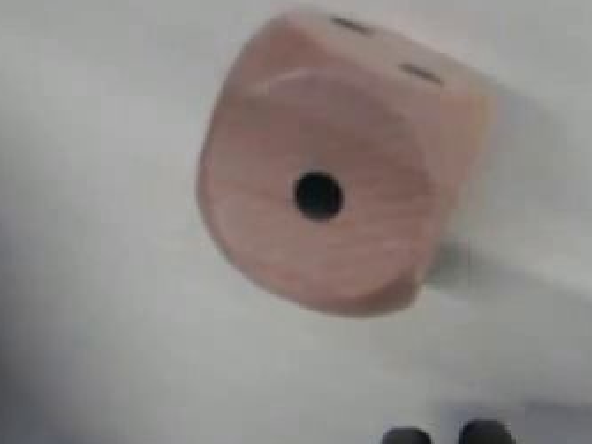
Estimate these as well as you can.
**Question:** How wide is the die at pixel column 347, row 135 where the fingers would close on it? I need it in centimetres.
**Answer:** 2.8 centimetres.

